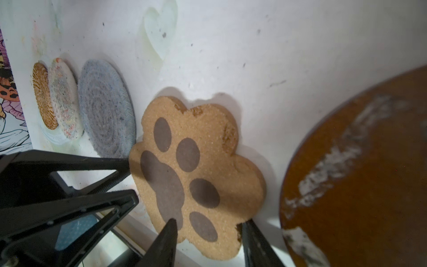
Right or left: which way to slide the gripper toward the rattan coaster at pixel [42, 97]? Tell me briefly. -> Looks like left.
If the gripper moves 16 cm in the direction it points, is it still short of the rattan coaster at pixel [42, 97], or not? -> yes
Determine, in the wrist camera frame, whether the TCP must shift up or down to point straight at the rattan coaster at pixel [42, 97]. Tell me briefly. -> Move up in the image.
